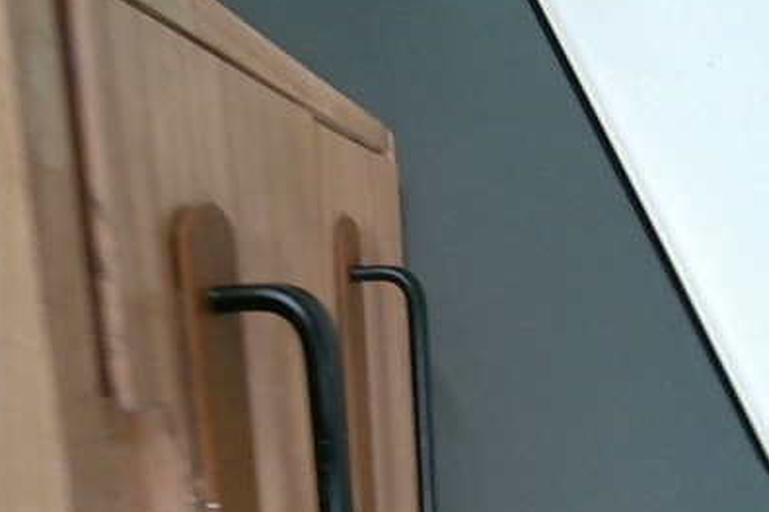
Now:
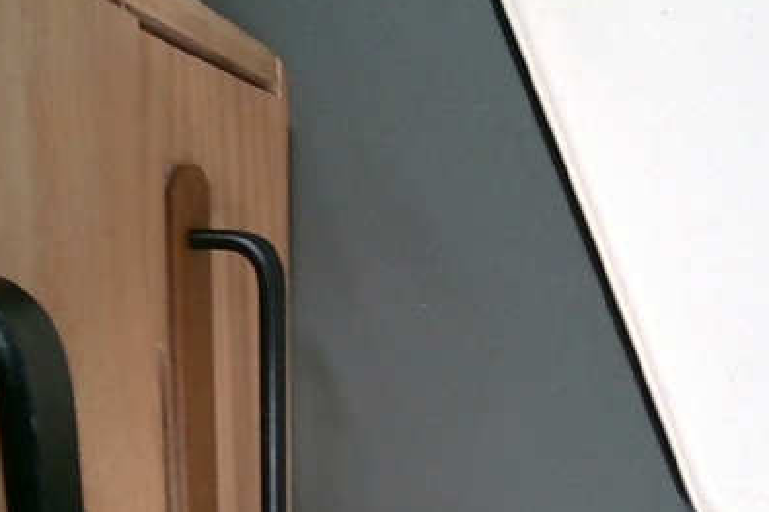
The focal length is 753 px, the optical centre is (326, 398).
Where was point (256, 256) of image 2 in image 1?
[404, 283]
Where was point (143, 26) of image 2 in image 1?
[316, 119]
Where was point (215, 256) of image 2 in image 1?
[366, 287]
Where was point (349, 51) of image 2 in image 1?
[446, 119]
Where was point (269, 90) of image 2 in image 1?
[385, 155]
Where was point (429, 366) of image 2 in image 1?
[531, 374]
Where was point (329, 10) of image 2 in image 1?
[427, 88]
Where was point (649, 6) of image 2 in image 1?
[697, 60]
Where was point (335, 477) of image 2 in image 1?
[455, 477]
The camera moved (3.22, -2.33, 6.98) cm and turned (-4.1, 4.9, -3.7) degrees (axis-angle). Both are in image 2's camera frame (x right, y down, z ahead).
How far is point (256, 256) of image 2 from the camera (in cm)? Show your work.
In image 1: (404, 283)
Lens distortion: small
Without the rotation = (404, 283) rotated by (4.1, -4.9, 3.7) degrees = (349, 231)
Parallax in x = 349 - 256 = 93 px
Pixels from centre = 349 - 326 = 23 px
Depth = (focal length * move right - pixels from centre * move ahead) / parallax = (753 * 3.22 - 23 * 6.98) / 93 = (2424.66 - 160.54) / 93 = 2264.12 / 93 = 24.3 cm
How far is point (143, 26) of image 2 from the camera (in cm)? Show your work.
In image 1: (316, 119)
Lens distortion: small
Without the rotation = (316, 119) rotated by (4.1, -4.9, 3.7) degrees = (271, 53)
Parallax in x = 271 - 143 = 128 px
Pixels from centre = 271 - 326 = -55 px
Depth = (focal length * move right - pixels from centre * move ahead) / parallax = (753 * 3.22 - (-55) * 6.98) / 128 = (2424.66 - (-383.9)) / 128 = 2808.56 / 128 = 21.9 cm
